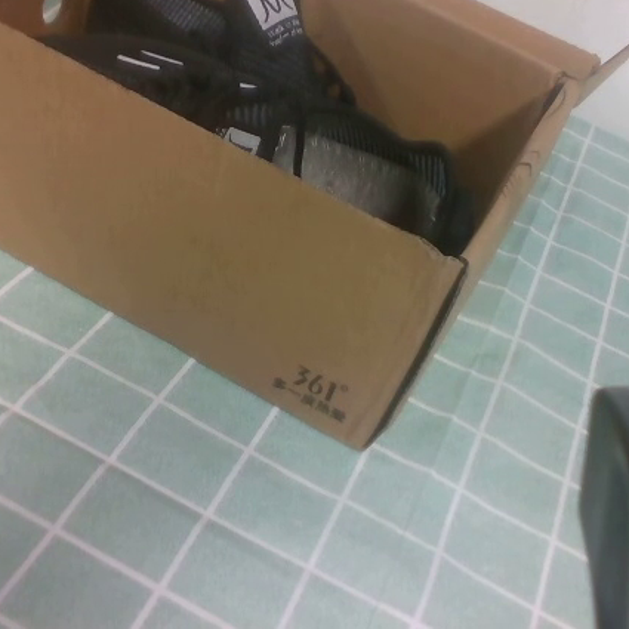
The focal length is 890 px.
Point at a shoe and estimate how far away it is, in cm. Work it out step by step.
Position in the image: (400, 181)
Edges: (123, 36), (472, 214)
Apparent size = sqrt((472 - 123)^2 + (214 - 36)^2) = 392 px
Actual size: about 20.6 cm
Depth = focal length * actual size / apparent size = 890 * 20.6 / 392 = 46.8 cm
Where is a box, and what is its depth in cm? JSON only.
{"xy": [315, 304], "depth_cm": 37.7}
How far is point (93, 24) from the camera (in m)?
0.576
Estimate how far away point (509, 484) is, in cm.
44.4
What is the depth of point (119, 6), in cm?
53.9
